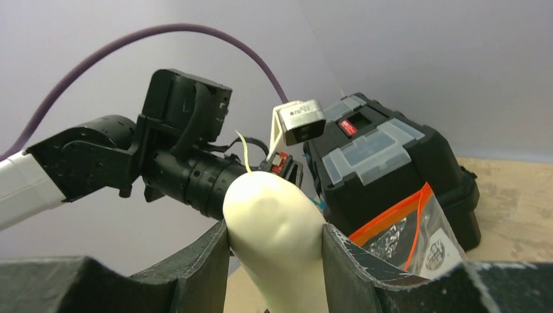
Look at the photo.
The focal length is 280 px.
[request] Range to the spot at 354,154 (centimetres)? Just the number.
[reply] 43.9
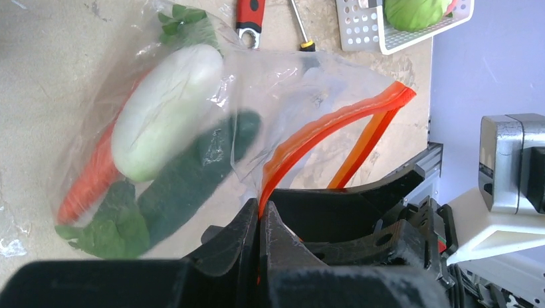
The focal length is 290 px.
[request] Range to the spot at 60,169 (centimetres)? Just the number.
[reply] 27.4
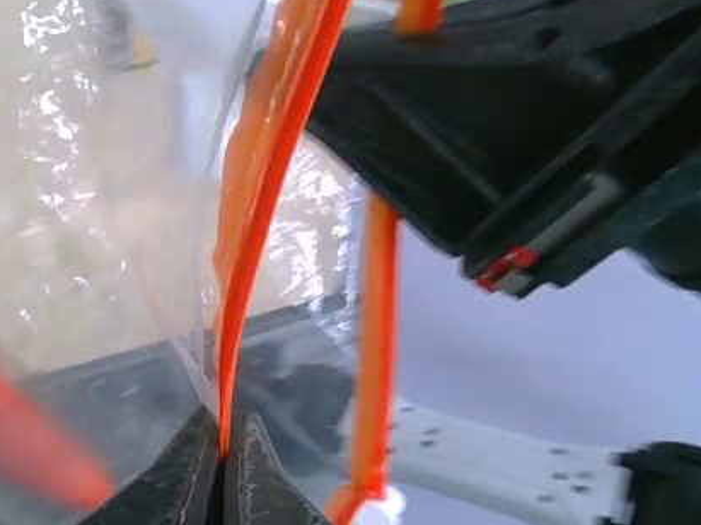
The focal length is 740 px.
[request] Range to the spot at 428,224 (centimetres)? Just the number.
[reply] 21.9
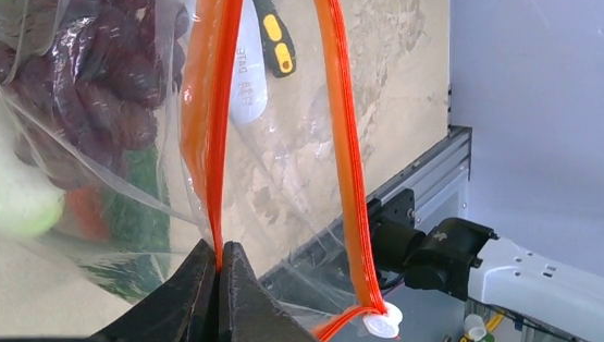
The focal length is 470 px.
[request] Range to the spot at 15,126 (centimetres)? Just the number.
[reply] 21.6
